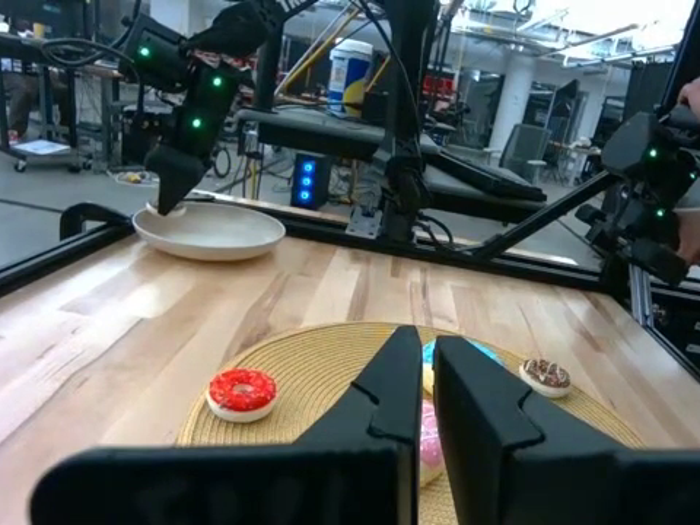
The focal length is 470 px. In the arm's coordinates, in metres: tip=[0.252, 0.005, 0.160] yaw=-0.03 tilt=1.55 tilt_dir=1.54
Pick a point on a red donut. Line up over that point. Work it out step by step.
Red donut: at (242, 393)
Going straight down, the gripper lands: below the picture
Error right in the picture ≈ -0.087 m
Error up in the picture ≈ 0.182 m
Picture right, in the arm's axes = (cos(yaw), sin(yaw)) = (cos(-0.03), sin(-0.03)) = (1.000, -0.030)
Picture up, in the arm's axes = (-sin(yaw), cos(yaw)) = (0.030, 1.000)
Move = error right × picture right + error up × picture up = -0.087 × (1.000, -0.030) + 0.182 × (0.030, 1.000) = (-0.082, 0.185) m
New position = tip + move = (0.252, 0.005) + (-0.082, 0.185) = (0.170, 0.190) m
Length of the move = √((-0.082)² + 0.185²) = 0.202 m
Lined up before the move (within 0.02 m)? 0.202 ≥ 0.02, so no
